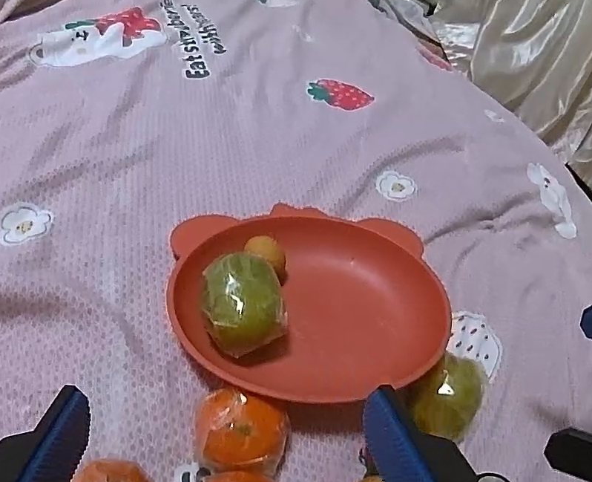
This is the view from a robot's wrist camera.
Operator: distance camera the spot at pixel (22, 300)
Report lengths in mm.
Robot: Roughly 202 mm.
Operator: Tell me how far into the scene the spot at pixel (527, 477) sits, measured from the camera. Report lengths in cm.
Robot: 22.5 cm.
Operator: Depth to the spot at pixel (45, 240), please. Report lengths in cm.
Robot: Roughly 23.7 cm from the viewpoint.
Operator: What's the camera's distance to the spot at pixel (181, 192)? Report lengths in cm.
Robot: Roughly 29.8 cm.
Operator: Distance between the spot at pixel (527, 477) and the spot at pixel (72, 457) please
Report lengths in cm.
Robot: 25.4 cm
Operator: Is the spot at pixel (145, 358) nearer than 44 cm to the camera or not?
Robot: yep
